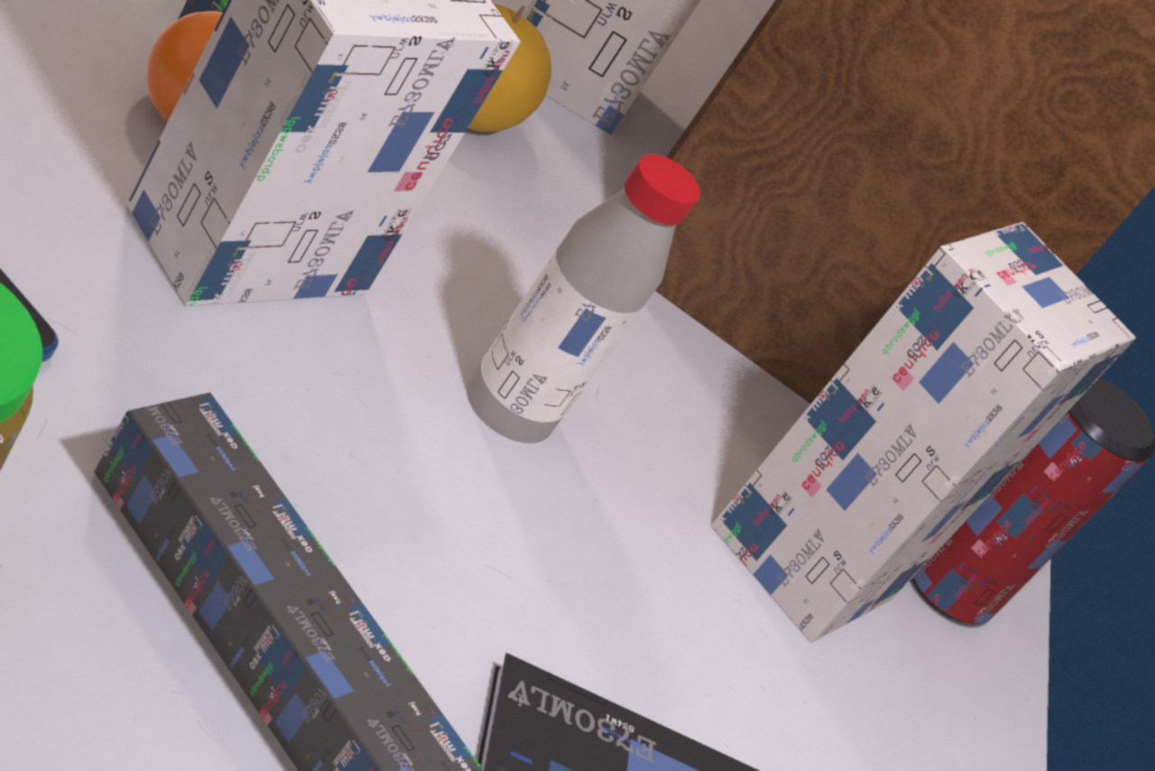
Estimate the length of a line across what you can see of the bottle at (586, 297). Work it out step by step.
Real span ≈ 4.5 cm
Endpoints: (544, 268), (628, 326)
Apparent span = √((628 - 544)² + (326 - 268)²) = 102 px
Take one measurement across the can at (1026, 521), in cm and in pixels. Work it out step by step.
Real span ≈ 13.9 cm
Endpoints: (941, 613), (1137, 403)
Apparent span = √((1137 - 941)² + (613 - 403)²) = 287 px
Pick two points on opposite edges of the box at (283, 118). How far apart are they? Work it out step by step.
Real span ≈ 11.8 cm
Endpoints: (196, 65), (420, 203)
Apparent span = √((420 - 196)² + (203 - 65)²) = 263 px
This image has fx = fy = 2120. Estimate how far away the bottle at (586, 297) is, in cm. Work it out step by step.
Depth = focal length · real span / apparent span = 2120 · 4.5 / 102 = 93.5 cm
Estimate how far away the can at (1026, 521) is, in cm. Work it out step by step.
Depth = focal length · real span / apparent span = 2120 · 13.9 / 287 = 102.7 cm
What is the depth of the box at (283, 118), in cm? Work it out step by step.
Depth = focal length · real span / apparent span = 2120 · 11.8 / 263 = 95.1 cm
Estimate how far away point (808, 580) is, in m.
0.967
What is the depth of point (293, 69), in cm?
84.9
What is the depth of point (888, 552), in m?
0.937
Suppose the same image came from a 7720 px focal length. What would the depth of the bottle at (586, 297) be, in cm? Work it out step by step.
Depth = focal length · real span / apparent span = 7720 · 4.5 / 102 = 340.6 cm
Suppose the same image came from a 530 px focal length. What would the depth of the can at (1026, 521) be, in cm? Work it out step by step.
Depth = focal length · real span / apparent span = 530 · 13.9 / 287 = 25.7 cm
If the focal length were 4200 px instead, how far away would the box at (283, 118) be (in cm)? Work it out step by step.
Depth = focal length · real span / apparent span = 4200 · 11.8 / 263 = 188.4 cm
